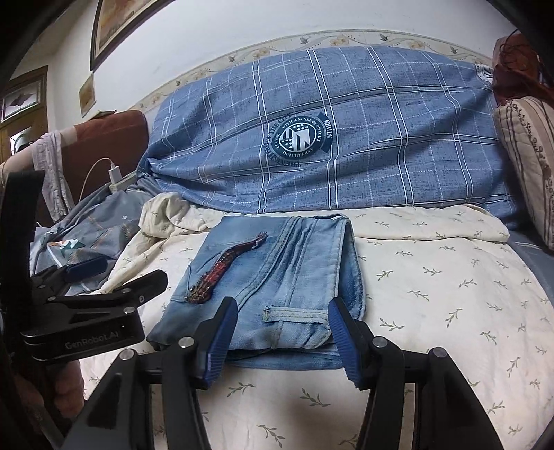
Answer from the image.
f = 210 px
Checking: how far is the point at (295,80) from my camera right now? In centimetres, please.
Approximately 40 centimetres.

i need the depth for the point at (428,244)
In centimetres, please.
Approximately 26 centimetres.

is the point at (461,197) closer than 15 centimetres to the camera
Nope.

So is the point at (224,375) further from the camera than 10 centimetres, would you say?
Yep.

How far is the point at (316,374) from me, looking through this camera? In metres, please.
Approximately 0.16 metres.

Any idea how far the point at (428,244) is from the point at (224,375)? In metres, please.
Approximately 0.31 metres.

